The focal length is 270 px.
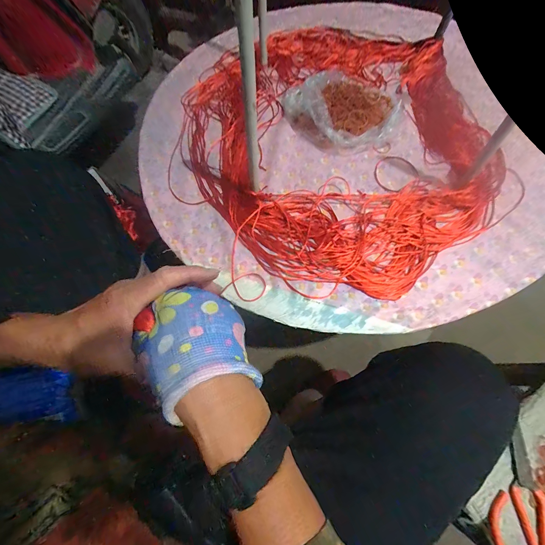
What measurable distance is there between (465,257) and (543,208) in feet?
0.518

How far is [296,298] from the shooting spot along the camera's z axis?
0.408 meters

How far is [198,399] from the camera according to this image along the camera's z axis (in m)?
0.186

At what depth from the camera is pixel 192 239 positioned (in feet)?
1.501

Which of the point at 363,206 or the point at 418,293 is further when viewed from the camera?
the point at 363,206

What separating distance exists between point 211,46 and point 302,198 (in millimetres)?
459

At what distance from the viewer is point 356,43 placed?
0.591 meters

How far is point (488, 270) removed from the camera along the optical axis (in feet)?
1.351

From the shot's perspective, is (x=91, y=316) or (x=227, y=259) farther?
(x=227, y=259)

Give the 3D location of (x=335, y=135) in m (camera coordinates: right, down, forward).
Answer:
(0.111, -0.243, 0.482)

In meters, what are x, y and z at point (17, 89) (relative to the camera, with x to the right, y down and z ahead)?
(-0.718, -0.516, 0.767)

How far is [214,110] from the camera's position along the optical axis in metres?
0.562

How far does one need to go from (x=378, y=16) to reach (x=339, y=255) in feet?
1.993

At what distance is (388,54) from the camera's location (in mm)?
567

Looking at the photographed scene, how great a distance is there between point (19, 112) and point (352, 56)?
3.010 feet

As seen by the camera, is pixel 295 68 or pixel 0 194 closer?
pixel 295 68

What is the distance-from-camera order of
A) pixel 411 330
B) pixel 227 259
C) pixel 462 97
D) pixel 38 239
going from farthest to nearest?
pixel 38 239, pixel 462 97, pixel 227 259, pixel 411 330

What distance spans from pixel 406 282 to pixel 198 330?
325mm

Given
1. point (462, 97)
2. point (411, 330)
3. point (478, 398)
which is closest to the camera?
point (478, 398)

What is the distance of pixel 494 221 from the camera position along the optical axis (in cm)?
43.5

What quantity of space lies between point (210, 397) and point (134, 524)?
79 millimetres

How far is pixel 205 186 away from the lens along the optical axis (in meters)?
0.499

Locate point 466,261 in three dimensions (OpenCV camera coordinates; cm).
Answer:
(29.7, -1.7, 41.8)
